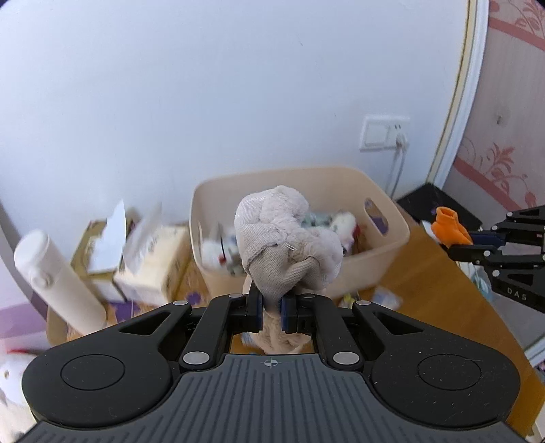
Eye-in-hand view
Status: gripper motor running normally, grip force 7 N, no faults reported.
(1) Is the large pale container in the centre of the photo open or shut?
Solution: Open
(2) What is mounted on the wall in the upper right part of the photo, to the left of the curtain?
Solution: It is a white electrical outlet with something plugged into it.
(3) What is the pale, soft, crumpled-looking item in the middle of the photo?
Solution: A pale grey, fabric-like item
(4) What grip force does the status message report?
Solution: The reported grip force is 7 N.
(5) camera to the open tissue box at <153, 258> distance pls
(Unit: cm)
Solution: Approximately 33.9 centimeters
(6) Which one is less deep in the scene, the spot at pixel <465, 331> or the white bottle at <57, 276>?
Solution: The white bottle at <57, 276>
